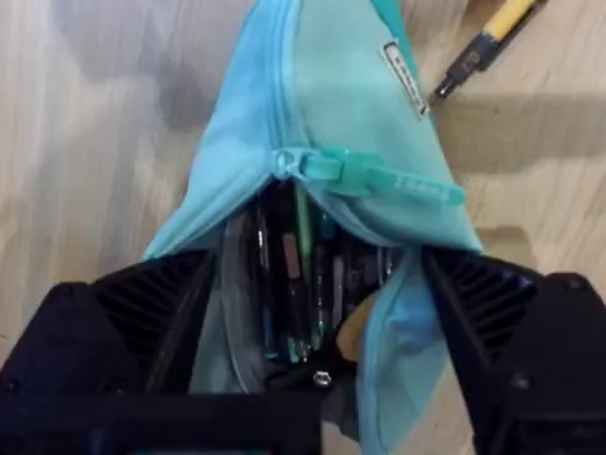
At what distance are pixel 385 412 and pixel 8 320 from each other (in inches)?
10.27

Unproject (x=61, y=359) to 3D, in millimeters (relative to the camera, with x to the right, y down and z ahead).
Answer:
(-73, 40, 141)

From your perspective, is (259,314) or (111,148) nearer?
(259,314)

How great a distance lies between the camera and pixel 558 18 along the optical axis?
21.0 cm

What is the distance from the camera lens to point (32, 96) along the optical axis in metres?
0.27

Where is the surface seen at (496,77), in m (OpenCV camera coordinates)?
(0.094, -0.073, 0.221)

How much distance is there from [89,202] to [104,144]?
3.8cm

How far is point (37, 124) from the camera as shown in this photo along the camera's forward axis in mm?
272

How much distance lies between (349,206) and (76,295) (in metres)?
0.10

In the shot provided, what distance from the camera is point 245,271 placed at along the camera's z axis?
0.21 m

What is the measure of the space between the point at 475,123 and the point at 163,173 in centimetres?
17.1

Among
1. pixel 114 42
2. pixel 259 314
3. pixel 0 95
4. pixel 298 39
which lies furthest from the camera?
pixel 0 95

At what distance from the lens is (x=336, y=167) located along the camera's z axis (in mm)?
165

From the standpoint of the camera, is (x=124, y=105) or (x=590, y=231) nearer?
(x=590, y=231)

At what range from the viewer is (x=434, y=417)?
0.28 meters

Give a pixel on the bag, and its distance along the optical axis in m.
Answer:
(321,127), 0.176 m

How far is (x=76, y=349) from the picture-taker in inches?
5.71

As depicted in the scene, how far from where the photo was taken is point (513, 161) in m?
0.23
